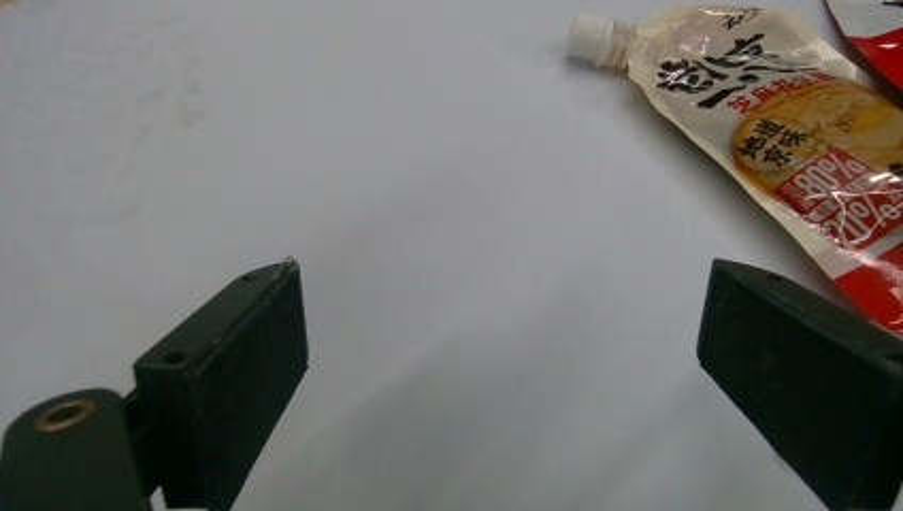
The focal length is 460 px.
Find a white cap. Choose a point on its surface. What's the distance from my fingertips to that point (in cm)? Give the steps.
Where the fingertips would meet: at (491, 286), depth: about 11.4 cm
White cap: at (599, 37), depth: about 19.8 cm
Forward = object depth - fingertip depth = 19.8 - 11.4 = 8.4 cm
Right of the fingertips: about 5.4 cm
Down from the fingertips: about -10.2 cm
Distance = sqrt(forward^2 + right^2 + down^2) = sqrt(8.4^2 + 5.4^2 + (-10.2)^2) = 14.3 cm
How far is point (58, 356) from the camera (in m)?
0.15
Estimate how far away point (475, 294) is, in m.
0.15
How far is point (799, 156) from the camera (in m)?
0.15
